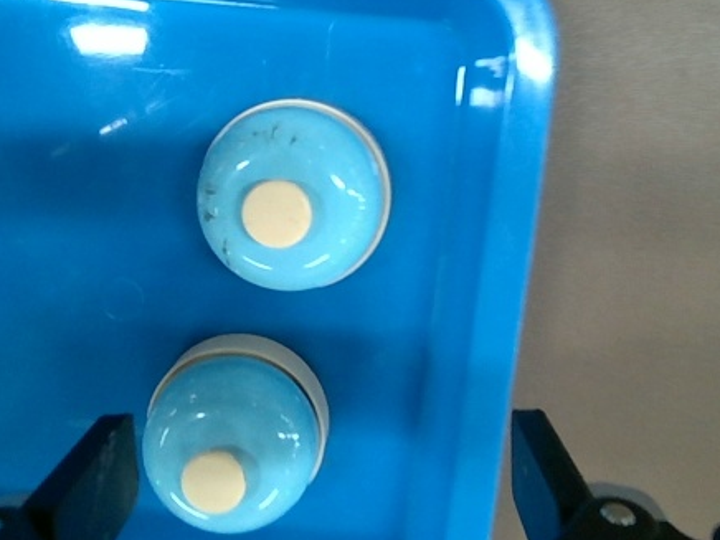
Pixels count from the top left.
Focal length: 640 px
side-to-side offset of the blue tray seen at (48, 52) from fingertips
Use centimeters.
It comes to 10.0 cm left.

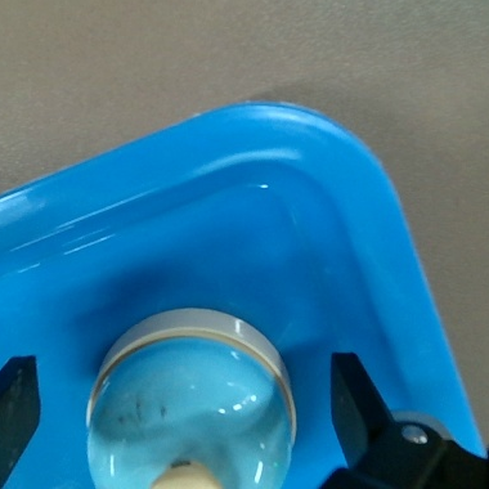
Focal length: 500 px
side-to-side offset of the blue tray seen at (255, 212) from fingertips
Use centimeters.
It comes to 2.3 cm right.

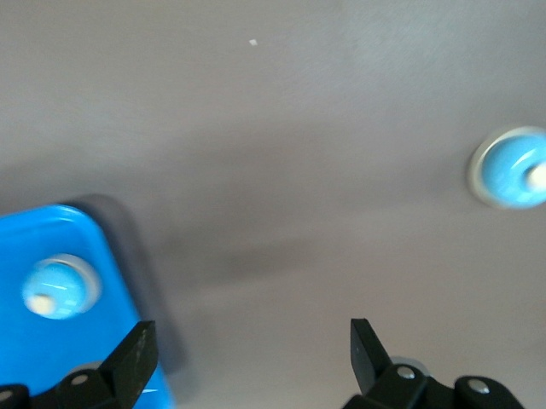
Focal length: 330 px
side-to-side offset of the blue tray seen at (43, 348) from fingertips
Use centimeters.
It comes to 25.3 cm left.

